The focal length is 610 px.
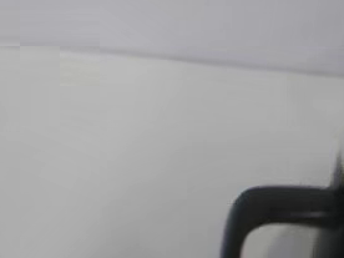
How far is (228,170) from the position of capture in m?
0.307

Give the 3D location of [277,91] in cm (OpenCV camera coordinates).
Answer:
(6.6, -2.4, 38.0)

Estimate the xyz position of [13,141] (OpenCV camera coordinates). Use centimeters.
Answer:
(-8.0, 0.7, 33.0)

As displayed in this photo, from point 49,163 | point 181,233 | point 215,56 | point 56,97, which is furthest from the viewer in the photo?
point 215,56

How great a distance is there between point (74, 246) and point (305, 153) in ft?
0.430

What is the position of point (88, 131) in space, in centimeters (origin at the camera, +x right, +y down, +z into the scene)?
(-4.4, 0.2, 34.0)

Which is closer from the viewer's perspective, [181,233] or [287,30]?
[181,233]

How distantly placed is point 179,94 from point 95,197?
0.109 metres

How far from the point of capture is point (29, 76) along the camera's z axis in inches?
15.49

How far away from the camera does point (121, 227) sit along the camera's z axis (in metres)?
0.271

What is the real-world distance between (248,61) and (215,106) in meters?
0.062

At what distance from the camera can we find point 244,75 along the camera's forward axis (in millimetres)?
400

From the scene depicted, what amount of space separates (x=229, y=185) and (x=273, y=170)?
2.6 centimetres

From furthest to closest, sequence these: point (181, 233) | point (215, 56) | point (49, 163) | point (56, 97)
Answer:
point (215, 56) > point (56, 97) > point (49, 163) > point (181, 233)

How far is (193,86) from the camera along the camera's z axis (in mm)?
386

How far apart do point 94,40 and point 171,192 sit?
0.168m

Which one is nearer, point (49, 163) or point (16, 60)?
point (49, 163)

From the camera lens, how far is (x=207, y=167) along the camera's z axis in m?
0.309

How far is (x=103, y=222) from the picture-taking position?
0.273m

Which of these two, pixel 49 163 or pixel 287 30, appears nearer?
pixel 49 163

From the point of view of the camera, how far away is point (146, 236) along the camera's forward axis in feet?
0.868

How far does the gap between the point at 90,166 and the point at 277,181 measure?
0.093 metres

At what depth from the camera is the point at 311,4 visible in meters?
0.380
